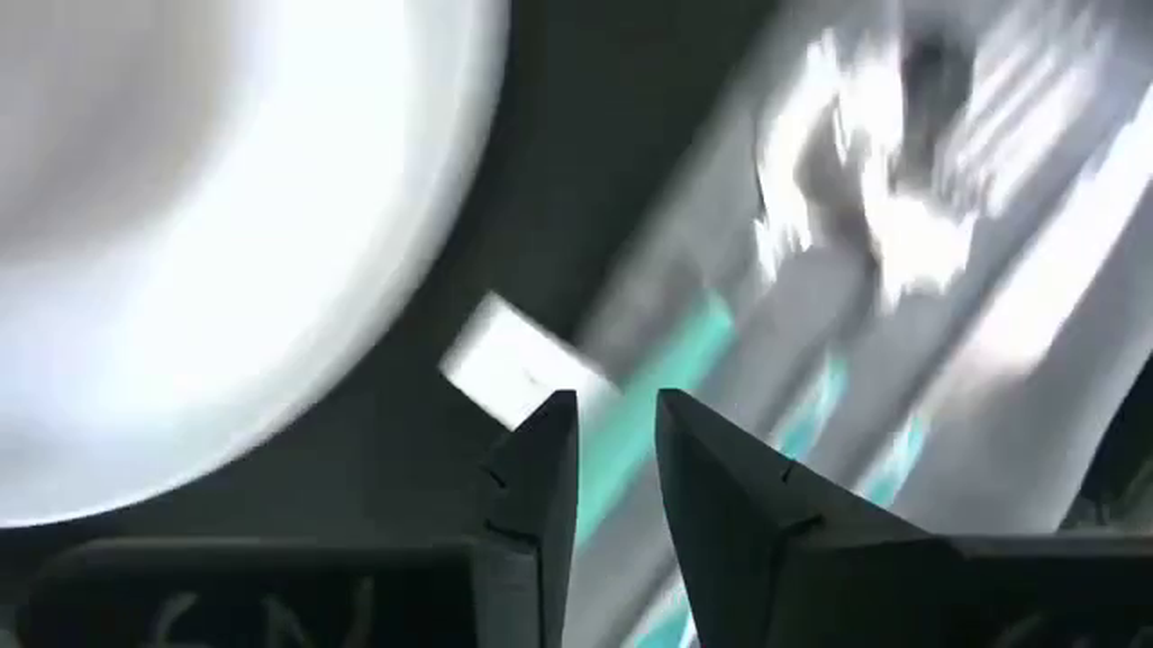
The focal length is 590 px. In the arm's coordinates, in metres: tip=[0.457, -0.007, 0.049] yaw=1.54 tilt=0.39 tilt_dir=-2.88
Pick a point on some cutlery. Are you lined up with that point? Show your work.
Cutlery: at (916, 238)
Where the gripper would land: (634, 389)
Error right in the picture ≈ 0.076 m
Error up in the picture ≈ 0.042 m
Picture right, in the arm's axes = (cos(yaw), sin(yaw)) = (cos(1.54), sin(1.54)) = (0.031, 1.000)
Picture up, in the arm's axes = (-sin(yaw), cos(yaw)) = (-1.000, 0.031)
Move = error right × picture right + error up × picture up = 0.076 × (0.031, 1.000) + 0.042 × (-1.000, 0.031) = (-0.040, 0.077) m
New position = tip + move = (0.457, -0.007) + (-0.040, 0.077) = (0.417, 0.070) m
Distance to move = √((-0.040)² + 0.077²) = 0.087 m
Lined up (within 0.02 m)? 0.087 ≥ 0.02, so no
